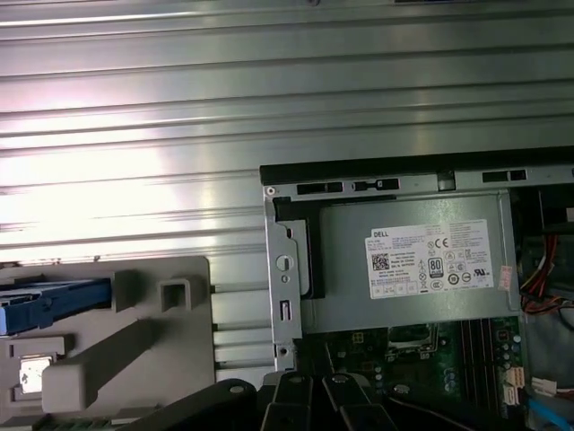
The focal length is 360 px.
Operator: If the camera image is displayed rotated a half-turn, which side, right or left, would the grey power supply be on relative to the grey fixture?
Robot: left
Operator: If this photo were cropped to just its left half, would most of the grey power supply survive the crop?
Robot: no
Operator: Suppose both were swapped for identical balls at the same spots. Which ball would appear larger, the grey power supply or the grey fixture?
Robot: the grey power supply
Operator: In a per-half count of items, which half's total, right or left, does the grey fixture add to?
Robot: left
